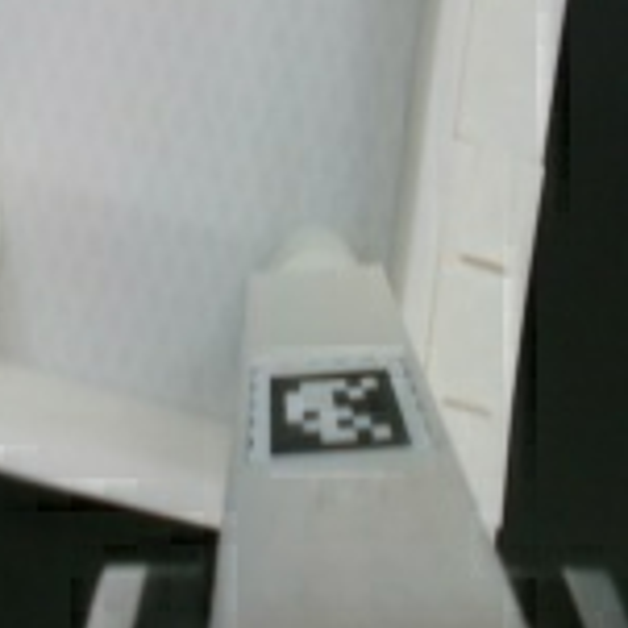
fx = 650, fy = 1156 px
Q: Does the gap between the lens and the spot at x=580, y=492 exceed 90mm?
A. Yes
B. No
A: A. Yes
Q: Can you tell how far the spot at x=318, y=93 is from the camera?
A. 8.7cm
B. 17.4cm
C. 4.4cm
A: B. 17.4cm
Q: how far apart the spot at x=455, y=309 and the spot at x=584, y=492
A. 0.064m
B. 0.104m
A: A. 0.064m
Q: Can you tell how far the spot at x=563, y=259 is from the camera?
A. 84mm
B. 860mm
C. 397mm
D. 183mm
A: D. 183mm
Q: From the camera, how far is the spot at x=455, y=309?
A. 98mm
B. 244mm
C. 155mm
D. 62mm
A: C. 155mm
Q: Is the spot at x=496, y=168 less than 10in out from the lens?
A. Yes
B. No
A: A. Yes
